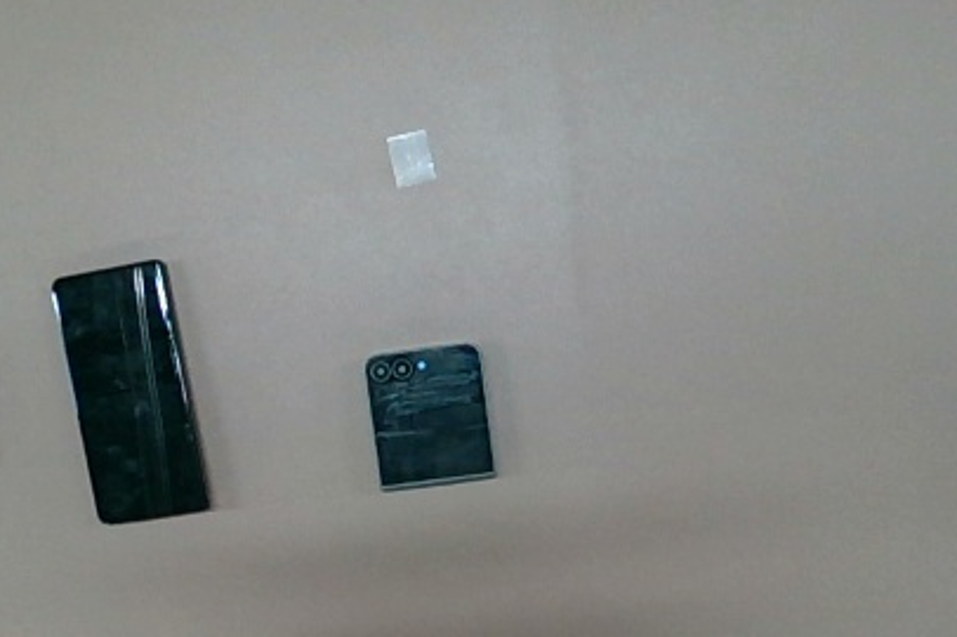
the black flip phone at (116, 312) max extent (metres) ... 0.157
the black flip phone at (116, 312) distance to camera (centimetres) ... 56.3
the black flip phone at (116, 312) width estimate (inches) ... 2.9
